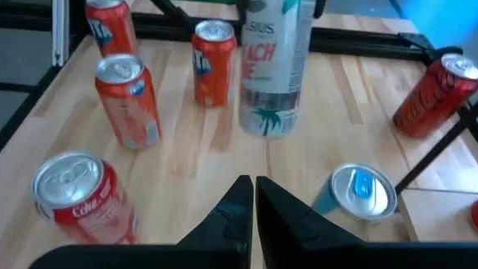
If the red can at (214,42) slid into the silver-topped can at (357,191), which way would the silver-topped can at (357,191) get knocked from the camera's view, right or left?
right
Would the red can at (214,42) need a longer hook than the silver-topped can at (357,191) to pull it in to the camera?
yes
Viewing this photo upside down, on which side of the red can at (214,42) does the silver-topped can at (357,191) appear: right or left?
left
